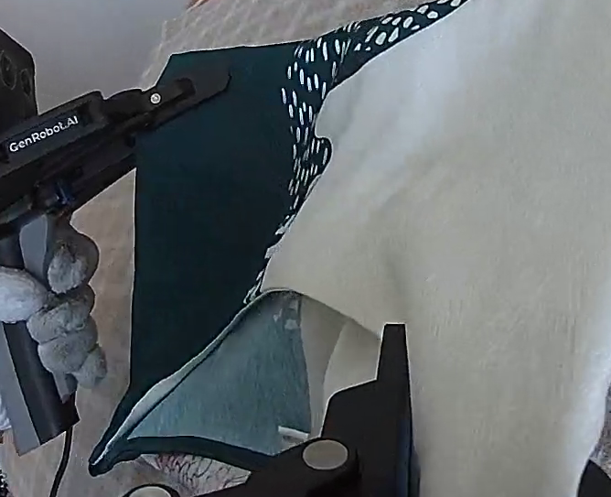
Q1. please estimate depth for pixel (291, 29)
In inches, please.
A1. 15.1 in

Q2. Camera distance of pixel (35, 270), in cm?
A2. 26.4 cm

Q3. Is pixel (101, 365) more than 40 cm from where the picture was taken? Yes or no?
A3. No

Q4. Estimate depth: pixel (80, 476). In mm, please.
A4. 367 mm

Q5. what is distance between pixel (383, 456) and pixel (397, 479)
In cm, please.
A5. 0.5 cm

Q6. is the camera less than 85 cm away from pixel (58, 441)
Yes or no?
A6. Yes

